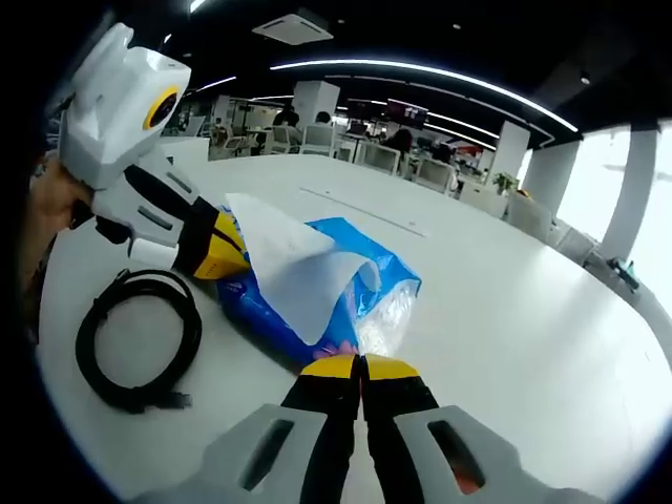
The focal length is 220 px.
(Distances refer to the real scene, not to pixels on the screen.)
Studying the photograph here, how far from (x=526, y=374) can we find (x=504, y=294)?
15.3 cm

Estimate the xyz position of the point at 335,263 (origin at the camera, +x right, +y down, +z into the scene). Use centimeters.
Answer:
(-1.1, 0.4, 12.9)

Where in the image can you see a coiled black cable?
[137, 336]

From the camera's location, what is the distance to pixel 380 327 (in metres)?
0.14

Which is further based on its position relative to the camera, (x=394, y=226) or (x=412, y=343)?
(x=394, y=226)

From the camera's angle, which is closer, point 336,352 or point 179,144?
point 336,352

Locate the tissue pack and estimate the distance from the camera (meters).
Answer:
[315, 289], 0.125 meters

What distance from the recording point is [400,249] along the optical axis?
12.95 inches

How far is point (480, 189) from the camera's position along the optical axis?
2674 millimetres

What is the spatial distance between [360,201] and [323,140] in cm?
283.8

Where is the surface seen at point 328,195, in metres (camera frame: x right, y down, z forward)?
(-0.058, -0.133, 0.478)

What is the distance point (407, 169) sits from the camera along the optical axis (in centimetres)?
272.2

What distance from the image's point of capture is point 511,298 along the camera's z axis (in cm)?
27.7

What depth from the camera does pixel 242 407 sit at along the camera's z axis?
98 mm

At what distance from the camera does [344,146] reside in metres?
3.05

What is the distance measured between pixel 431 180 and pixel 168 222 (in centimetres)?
295.2

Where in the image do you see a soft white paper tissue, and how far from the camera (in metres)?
[299, 268], 0.128 metres

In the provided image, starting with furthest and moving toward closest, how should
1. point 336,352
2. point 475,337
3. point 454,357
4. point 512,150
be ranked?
point 512,150 → point 475,337 → point 454,357 → point 336,352

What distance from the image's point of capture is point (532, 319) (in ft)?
0.78

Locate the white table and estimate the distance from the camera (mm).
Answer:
(504,305), 258 mm

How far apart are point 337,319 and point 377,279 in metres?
0.04
